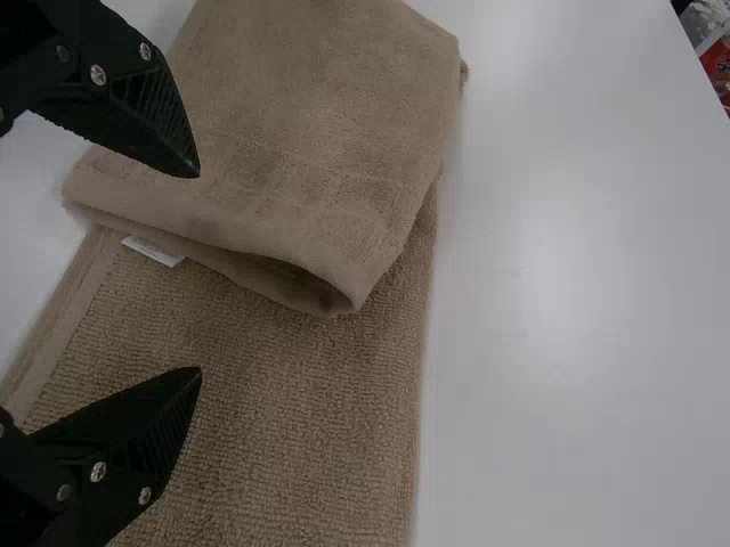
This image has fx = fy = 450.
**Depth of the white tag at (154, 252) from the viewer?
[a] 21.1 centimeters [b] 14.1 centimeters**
a

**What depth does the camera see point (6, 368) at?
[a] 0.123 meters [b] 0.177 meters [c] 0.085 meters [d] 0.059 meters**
b

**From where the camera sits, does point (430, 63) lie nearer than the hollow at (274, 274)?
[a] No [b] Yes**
a

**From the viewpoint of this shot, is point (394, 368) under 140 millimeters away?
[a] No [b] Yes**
a

